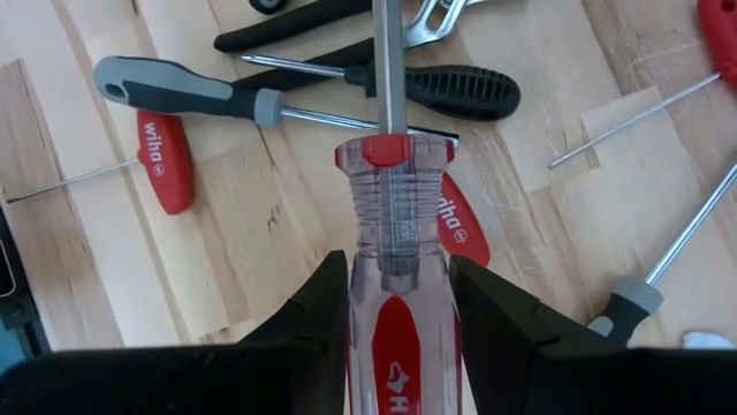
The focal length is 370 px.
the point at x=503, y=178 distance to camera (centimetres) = 21
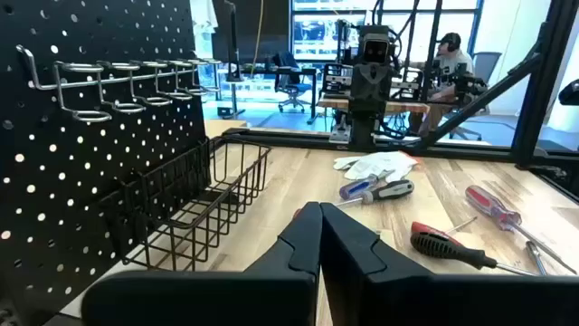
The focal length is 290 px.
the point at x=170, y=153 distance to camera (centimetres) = 42
